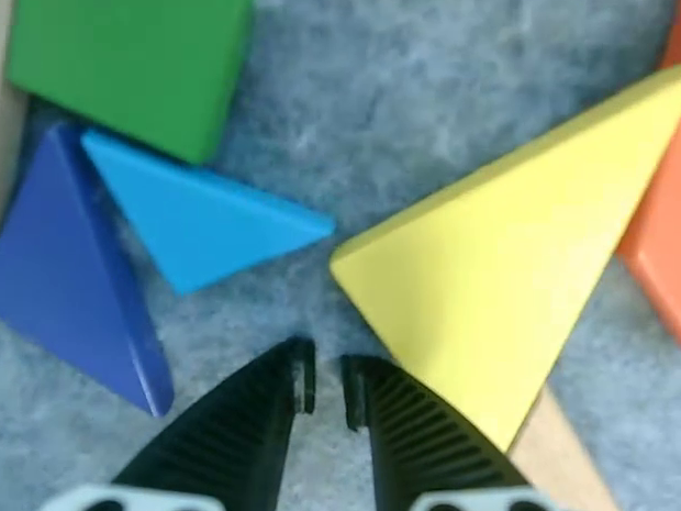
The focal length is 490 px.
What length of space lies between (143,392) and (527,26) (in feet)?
0.39

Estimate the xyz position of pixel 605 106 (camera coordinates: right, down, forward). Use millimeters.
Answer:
(51, -29, 95)

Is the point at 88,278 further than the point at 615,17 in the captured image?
Yes

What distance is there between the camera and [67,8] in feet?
0.29

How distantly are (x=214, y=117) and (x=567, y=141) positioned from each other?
67 millimetres

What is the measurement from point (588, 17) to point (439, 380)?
0.268 ft

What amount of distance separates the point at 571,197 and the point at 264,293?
0.235ft

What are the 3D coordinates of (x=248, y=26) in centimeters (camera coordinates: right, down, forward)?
(-1.7, -4.3, 9.3)

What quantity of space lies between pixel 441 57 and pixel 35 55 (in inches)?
2.99

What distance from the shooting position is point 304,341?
0.398 feet

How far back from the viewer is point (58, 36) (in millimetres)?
91

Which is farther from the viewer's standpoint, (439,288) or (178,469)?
(439,288)

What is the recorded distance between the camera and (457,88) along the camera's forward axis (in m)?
0.10

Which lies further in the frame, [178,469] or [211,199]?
[211,199]

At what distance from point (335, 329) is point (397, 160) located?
0.04m

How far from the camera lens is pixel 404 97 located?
99 mm

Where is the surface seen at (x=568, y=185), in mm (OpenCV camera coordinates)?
(45, -14, 96)

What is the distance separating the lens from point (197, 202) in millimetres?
103

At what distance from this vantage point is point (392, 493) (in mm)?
82

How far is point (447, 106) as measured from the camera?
99 mm

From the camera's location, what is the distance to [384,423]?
0.10 meters
